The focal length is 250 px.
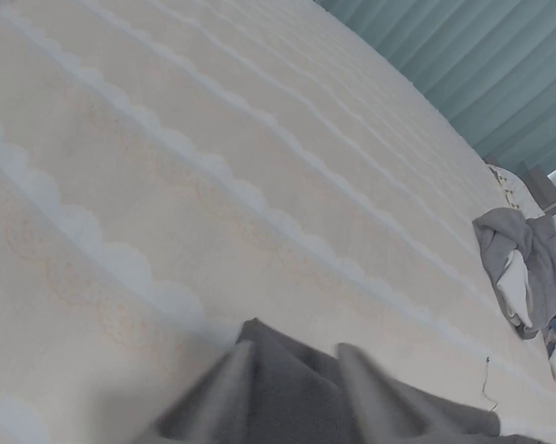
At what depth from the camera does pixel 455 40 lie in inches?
36.02

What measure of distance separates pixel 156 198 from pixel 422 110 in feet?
2.681

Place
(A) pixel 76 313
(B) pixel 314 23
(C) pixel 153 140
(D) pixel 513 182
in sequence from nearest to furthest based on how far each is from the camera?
(A) pixel 76 313
(C) pixel 153 140
(B) pixel 314 23
(D) pixel 513 182

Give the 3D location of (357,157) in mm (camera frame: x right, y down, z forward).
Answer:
(83, -68, 252)

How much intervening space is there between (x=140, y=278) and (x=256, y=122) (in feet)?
0.480

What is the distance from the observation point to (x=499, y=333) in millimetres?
250

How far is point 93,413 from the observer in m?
0.067

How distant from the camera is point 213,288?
11.6 cm

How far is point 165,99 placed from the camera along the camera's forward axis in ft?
0.517

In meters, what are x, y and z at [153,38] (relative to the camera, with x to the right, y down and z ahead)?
(-0.115, -0.168, 0.186)

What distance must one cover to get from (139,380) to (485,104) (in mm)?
1684

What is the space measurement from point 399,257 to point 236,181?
0.493ft

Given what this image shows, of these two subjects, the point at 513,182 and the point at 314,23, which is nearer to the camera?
the point at 314,23

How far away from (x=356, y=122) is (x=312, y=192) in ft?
0.579

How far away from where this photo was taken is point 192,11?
0.249m

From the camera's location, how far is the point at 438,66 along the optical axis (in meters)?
1.039

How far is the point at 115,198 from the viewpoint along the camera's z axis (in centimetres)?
11.2

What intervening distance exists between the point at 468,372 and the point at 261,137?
0.285 meters

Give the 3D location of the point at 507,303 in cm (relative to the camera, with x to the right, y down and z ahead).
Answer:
(34.1, 12.2, 28.0)

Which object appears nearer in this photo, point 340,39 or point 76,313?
point 76,313

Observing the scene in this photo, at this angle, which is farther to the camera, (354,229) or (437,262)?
(437,262)

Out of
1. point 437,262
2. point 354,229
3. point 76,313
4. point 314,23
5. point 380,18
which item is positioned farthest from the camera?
point 380,18

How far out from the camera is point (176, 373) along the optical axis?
0.293 ft
